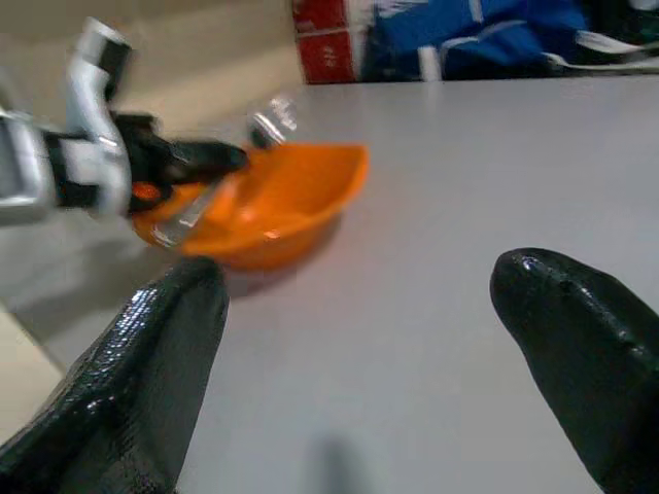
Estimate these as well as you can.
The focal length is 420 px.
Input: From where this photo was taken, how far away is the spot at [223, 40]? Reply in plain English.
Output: About 833 millimetres from the camera.
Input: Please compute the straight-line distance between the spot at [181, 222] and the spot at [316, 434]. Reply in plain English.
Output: I get 175 millimetres.
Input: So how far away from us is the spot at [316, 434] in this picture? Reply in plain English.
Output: Close to 196 millimetres.
